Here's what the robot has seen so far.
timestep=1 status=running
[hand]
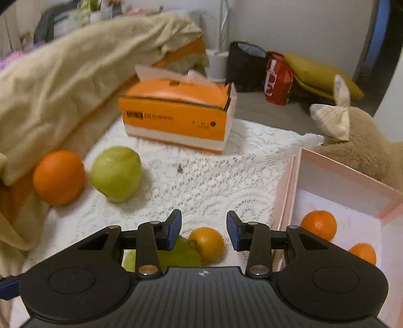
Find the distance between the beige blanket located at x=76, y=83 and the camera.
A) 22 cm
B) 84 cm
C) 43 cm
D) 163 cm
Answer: A)
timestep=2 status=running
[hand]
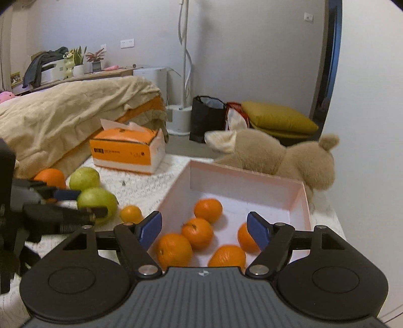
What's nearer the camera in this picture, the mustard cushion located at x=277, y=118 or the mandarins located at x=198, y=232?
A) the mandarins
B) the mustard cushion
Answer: A)
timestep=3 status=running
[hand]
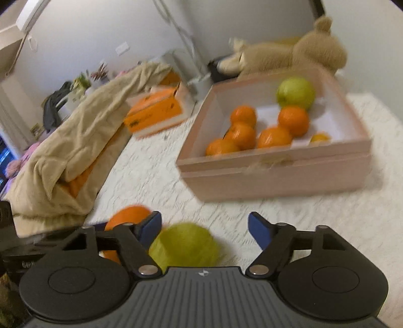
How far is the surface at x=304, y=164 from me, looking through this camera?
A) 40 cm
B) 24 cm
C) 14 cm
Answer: C)
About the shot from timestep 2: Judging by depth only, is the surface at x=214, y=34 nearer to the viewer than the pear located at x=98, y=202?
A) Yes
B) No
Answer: B)
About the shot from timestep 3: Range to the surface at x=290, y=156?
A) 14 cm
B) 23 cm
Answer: A)
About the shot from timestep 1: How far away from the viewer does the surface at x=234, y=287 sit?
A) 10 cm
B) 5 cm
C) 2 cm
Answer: B)
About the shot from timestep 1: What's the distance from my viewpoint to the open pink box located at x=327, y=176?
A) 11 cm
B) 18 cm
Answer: B)
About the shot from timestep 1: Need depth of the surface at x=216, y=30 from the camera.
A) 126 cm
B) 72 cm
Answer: A)
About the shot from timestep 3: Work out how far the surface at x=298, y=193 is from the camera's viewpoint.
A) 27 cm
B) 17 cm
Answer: B)
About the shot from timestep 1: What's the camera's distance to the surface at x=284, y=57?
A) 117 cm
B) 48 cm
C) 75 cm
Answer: A)
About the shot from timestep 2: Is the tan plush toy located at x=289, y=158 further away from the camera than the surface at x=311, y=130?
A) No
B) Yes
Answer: A)
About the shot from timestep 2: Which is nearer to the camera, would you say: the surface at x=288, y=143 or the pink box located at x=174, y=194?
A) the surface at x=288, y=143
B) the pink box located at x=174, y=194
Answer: B)
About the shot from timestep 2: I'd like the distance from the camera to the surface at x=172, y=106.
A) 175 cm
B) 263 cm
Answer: A)
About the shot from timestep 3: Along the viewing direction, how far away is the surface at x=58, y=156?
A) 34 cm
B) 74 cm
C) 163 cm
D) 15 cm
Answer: A)
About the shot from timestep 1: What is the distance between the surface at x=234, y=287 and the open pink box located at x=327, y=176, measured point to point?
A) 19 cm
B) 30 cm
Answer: A)
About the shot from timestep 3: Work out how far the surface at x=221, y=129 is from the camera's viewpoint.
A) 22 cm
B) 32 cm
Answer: B)
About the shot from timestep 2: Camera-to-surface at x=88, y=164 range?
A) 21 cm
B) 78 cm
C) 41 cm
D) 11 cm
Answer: C)
